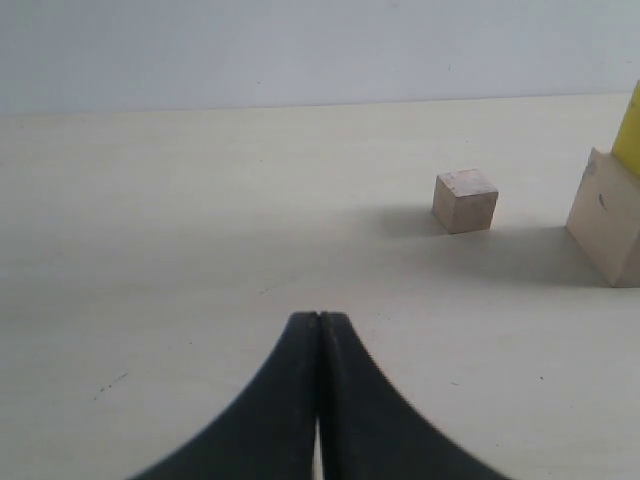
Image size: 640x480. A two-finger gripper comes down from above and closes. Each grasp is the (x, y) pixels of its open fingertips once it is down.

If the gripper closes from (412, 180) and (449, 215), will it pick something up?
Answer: No

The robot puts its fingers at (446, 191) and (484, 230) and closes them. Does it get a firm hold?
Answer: Yes

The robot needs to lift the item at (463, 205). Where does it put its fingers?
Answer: [[419, 220], [502, 201]]

